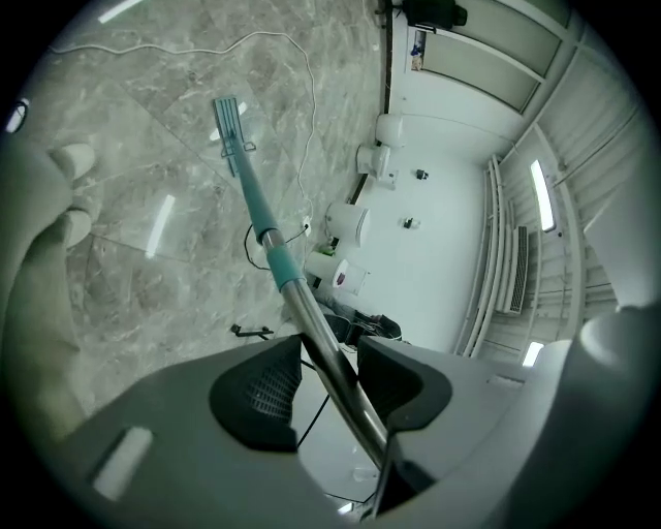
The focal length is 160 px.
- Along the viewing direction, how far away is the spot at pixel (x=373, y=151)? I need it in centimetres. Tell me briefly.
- Roughly 193 cm.
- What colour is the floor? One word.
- Grey
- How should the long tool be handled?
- Grip it firmly by its shaft and keep its far end clear of the cable on the floor.
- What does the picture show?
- A fisheye view of a gripper holding a long pole-like tool in a room with a shiny tiled floor, white objects along a wall and a person's legs at one side.
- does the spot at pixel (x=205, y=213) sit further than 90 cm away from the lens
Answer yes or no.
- no
